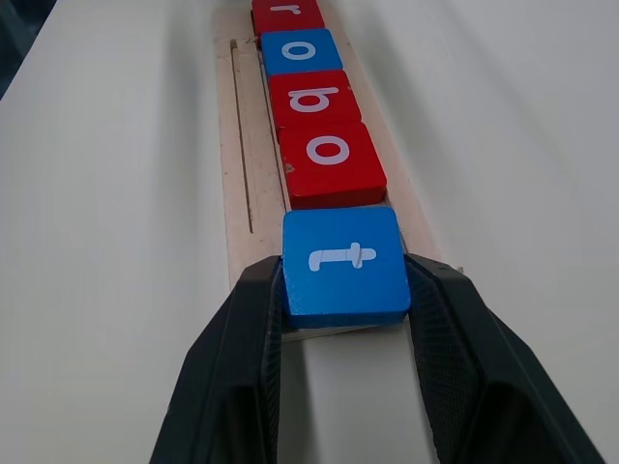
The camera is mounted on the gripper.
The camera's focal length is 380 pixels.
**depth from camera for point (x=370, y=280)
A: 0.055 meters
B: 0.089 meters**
B

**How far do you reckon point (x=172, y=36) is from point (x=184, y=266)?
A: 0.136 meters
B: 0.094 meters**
A

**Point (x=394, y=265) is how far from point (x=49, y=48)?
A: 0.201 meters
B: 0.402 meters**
A

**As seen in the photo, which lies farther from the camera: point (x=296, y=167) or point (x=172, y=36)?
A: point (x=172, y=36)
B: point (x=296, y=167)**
A

